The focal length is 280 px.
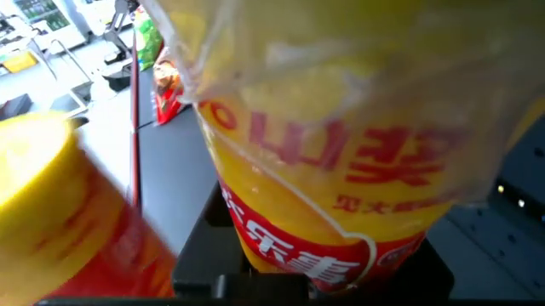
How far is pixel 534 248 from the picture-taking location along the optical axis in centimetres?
18.0

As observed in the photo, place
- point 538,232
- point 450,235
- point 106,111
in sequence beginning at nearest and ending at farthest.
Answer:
point 538,232 → point 450,235 → point 106,111

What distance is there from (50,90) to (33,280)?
3.89 metres

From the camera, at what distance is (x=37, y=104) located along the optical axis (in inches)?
116.75

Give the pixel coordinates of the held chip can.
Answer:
(341,170)

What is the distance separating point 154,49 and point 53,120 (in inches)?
23.35

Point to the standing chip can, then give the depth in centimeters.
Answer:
(60, 212), 10.1 centimeters

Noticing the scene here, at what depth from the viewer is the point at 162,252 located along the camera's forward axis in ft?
0.52

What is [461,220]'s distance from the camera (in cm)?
23.3

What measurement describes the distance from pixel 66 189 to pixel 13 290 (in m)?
0.04

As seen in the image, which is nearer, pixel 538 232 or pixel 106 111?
pixel 538 232

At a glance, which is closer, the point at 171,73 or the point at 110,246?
the point at 110,246

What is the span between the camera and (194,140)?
0.43 metres

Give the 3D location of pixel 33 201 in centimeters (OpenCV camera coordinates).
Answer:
(-8.1, 1.7, 9.3)

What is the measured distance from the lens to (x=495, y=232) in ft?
0.67

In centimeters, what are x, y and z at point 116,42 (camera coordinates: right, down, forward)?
(-161.6, -115.1, 287.4)

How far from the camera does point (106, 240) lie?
0.12 m

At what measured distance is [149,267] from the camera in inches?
5.69

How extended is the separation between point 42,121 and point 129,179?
0.30 meters
